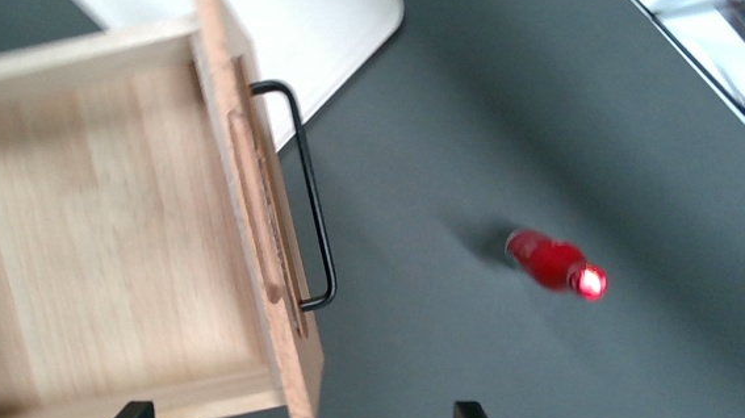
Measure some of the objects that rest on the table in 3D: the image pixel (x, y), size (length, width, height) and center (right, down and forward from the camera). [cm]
- red bottle: [559, 266]; [4.7, 4.5, 17.2]; [18.2, 5.3, 54.8] cm

